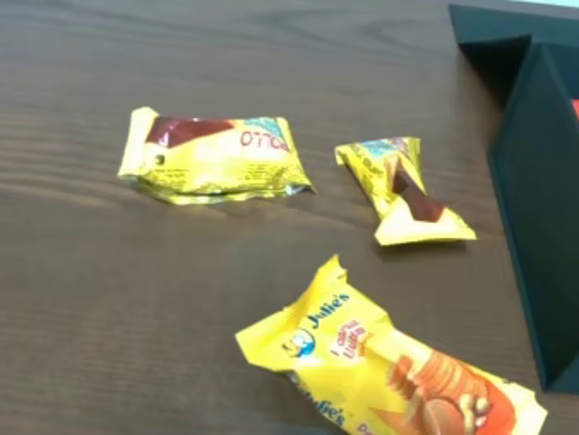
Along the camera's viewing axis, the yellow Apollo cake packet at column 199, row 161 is 11.8 inches out.
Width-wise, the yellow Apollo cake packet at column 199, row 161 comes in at 1.8 inches.
